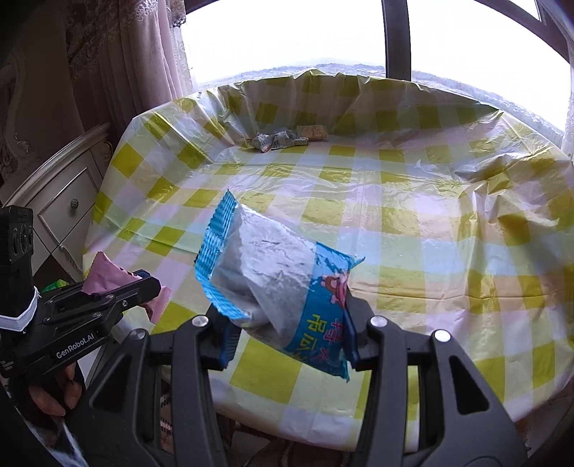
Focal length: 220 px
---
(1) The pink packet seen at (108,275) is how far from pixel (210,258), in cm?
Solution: 11.8cm.
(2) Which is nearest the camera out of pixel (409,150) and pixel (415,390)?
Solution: Pixel (415,390).
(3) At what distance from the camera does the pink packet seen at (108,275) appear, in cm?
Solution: 12.7cm.
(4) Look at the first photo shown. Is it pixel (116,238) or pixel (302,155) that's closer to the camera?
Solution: Pixel (116,238).
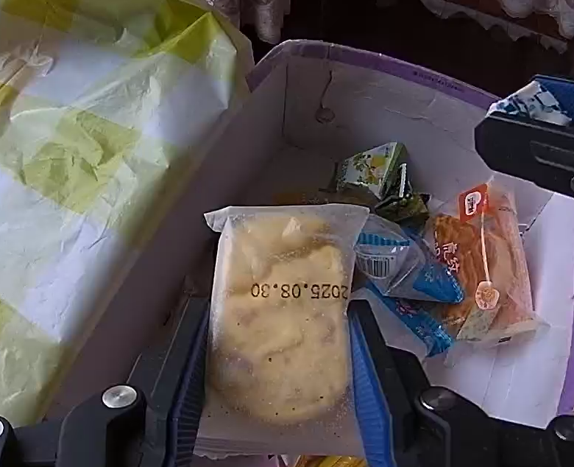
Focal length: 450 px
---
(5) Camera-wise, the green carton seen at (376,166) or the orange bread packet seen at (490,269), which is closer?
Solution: The orange bread packet.
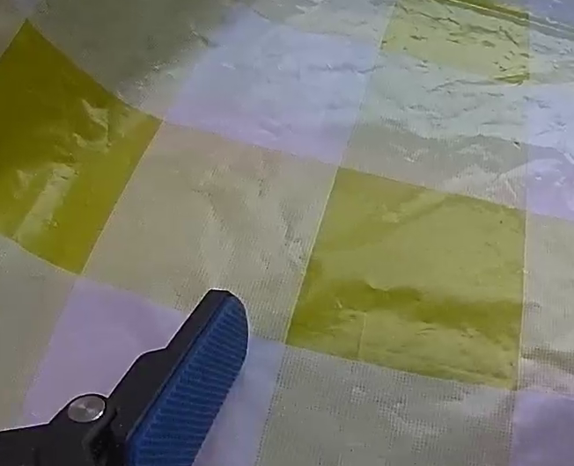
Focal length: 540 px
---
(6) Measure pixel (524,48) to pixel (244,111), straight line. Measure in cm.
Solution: 11.0cm.
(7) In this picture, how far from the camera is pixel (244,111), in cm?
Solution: 16.4cm.
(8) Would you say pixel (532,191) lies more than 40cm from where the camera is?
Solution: No.
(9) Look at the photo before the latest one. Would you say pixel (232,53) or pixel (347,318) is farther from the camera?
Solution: Pixel (232,53).
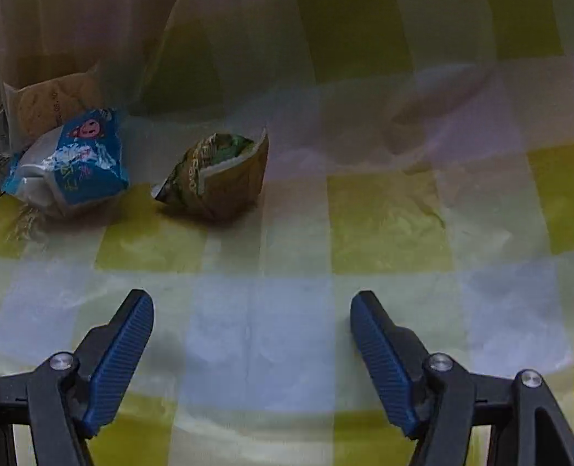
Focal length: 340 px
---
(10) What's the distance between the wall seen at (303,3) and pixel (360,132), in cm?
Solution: 7.6cm.
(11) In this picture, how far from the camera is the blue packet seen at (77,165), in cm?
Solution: 14.1cm.
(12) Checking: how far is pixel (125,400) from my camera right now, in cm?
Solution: 10.8cm.
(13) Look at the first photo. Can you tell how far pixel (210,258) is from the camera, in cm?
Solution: 9.2cm.
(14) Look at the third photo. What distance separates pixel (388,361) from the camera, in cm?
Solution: 12.4cm.
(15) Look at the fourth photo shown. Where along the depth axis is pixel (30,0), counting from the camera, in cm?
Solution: 13.5cm.
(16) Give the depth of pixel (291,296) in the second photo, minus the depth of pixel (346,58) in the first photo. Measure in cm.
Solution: -42.6cm.
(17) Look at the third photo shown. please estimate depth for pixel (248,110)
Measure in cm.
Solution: 16.4cm.
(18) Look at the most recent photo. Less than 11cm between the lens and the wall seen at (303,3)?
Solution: No.
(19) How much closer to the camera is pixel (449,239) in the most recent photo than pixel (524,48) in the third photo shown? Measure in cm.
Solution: 4.2cm.
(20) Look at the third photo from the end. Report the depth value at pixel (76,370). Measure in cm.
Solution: 21.6cm.
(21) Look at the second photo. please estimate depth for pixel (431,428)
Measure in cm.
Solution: 7.5cm.
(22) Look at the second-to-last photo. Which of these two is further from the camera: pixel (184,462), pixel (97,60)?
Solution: Pixel (97,60).
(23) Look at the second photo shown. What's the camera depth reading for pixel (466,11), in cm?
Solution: 144.0cm.
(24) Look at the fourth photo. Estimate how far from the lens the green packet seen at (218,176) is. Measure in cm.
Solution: 13.8cm.
